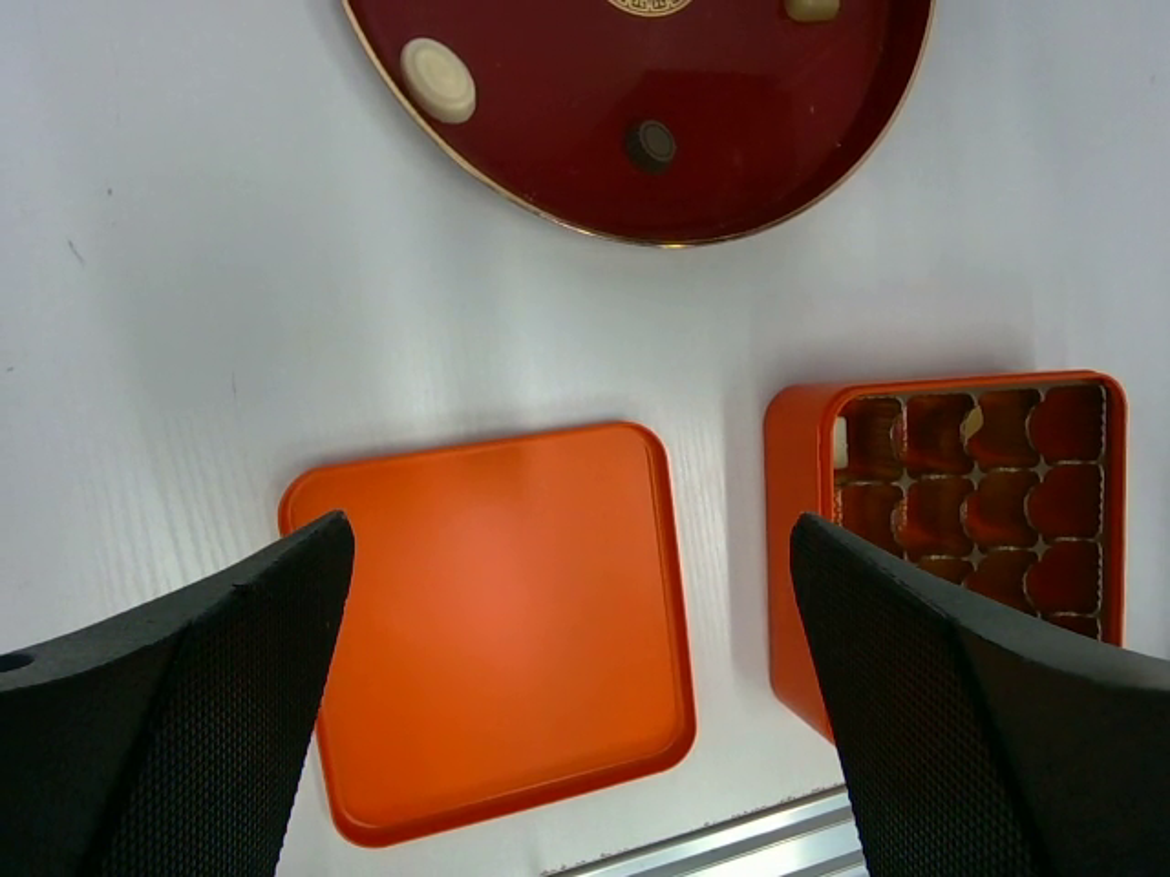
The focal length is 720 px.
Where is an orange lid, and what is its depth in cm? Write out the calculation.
Pixel: (509, 675)
Endpoints: (465, 447), (529, 807)
Span in pixels = √((529 − 465)² + (807 − 447)²) = 366 px
True span ≈ 18.6 cm
Depth = focal length × true span ÷ span in pixels = 720 × 18.6 ÷ 366 = 36.6 cm
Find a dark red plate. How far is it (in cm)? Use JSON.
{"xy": [774, 105], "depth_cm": 36.7}
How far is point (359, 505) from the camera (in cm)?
33.1
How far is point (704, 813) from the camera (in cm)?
39.5
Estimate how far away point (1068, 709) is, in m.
0.066
